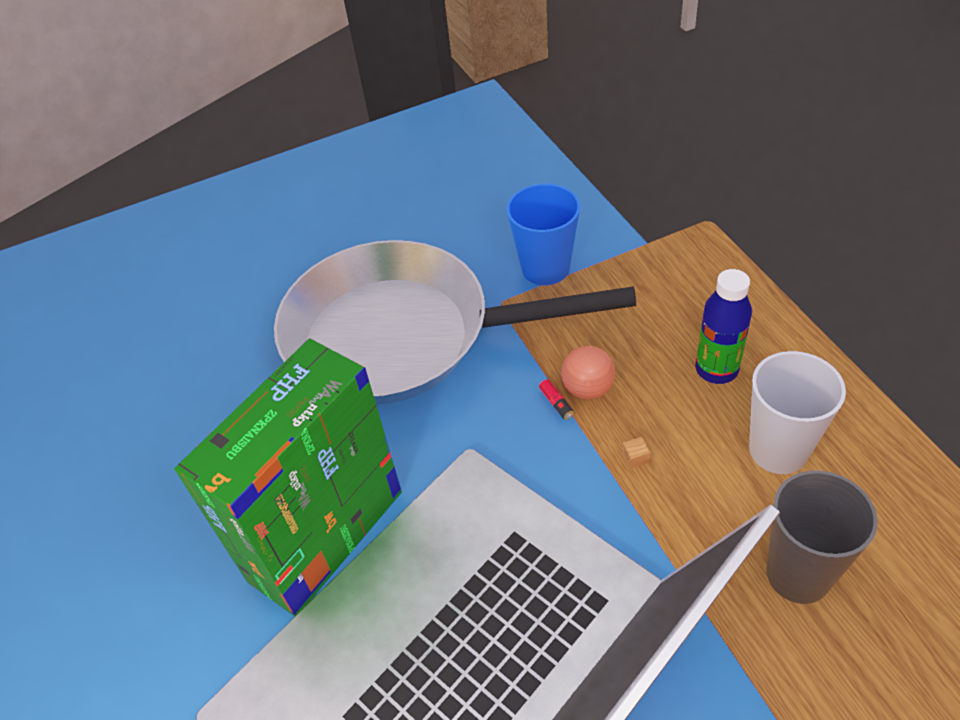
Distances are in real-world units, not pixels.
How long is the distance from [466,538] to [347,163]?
0.636 meters

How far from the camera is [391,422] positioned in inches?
37.30

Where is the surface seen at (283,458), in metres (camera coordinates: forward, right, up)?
(0.690, -0.155, -0.078)

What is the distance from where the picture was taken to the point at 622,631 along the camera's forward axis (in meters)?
0.753

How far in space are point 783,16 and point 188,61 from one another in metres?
2.013

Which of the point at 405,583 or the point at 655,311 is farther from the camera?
the point at 655,311

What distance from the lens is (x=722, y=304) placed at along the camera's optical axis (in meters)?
0.863

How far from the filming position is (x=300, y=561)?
777mm

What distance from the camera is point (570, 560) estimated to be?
0.812 metres

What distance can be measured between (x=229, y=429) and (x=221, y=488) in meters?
0.056

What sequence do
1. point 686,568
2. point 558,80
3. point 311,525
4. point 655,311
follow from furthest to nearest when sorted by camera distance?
point 558,80, point 655,311, point 311,525, point 686,568

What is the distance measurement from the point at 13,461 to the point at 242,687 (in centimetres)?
40.0

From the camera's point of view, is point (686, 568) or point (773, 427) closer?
point (686, 568)

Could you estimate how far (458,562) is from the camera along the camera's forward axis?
82.1 cm

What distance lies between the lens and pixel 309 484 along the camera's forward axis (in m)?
0.737

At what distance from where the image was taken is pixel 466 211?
3.806ft

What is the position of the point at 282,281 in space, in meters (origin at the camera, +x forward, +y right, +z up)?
(1.104, -0.249, 0.099)
